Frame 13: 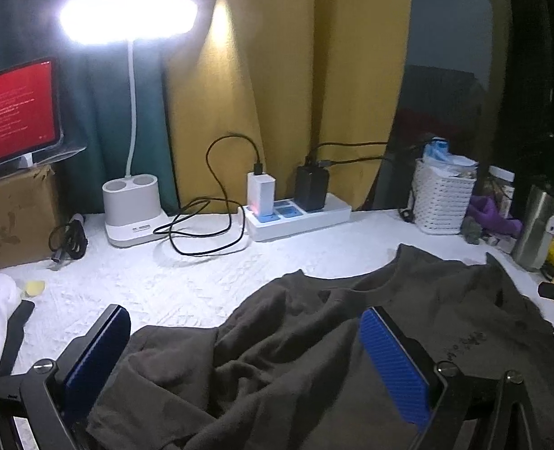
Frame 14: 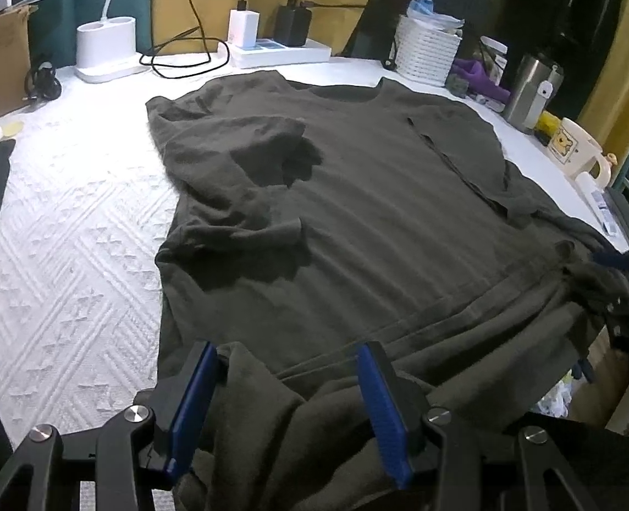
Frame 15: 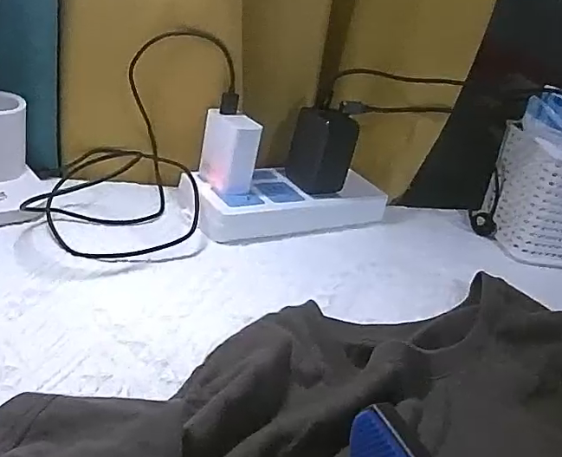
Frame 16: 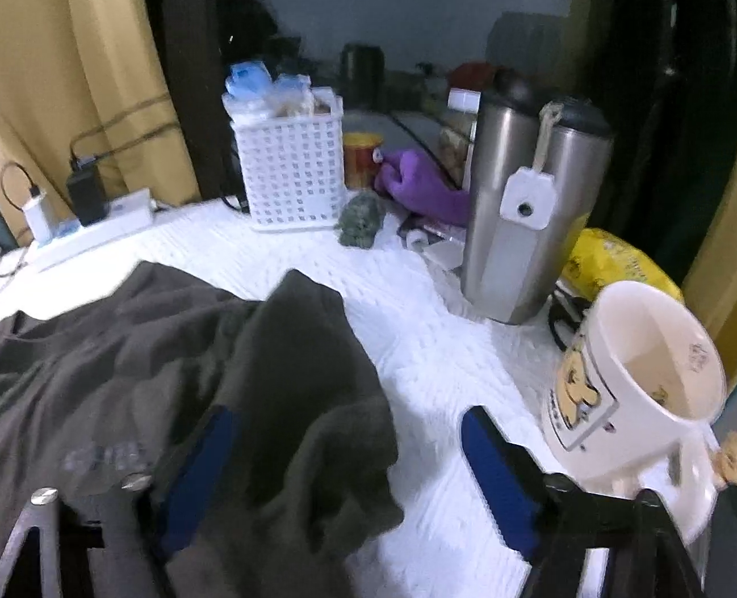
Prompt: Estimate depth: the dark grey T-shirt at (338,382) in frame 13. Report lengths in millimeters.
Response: 207 millimetres from the camera.

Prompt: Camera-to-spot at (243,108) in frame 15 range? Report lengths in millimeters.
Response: Around 438 millimetres.

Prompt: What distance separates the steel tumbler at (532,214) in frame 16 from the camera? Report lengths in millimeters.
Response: Looks like 165 millimetres.

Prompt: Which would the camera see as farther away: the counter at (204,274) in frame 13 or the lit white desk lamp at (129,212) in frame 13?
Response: The lit white desk lamp is the farther one.

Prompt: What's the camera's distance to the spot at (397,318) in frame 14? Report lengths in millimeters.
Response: 201 millimetres, roughly.

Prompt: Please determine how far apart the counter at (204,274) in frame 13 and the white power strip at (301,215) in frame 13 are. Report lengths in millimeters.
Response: About 180 millimetres.

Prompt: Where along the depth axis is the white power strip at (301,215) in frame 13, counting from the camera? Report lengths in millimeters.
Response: Roughly 429 millimetres from the viewpoint.

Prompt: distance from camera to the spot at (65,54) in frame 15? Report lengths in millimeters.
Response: About 376 millimetres from the camera.

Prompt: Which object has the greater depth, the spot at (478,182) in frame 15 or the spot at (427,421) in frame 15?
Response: The spot at (478,182) in frame 15 is further.

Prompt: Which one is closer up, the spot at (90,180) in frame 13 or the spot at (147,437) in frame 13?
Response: The spot at (147,437) in frame 13 is nearer.

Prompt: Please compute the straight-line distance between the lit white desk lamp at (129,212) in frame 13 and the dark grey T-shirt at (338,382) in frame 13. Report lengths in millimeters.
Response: 361 millimetres

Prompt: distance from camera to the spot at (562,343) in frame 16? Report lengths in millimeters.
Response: Around 231 millimetres.

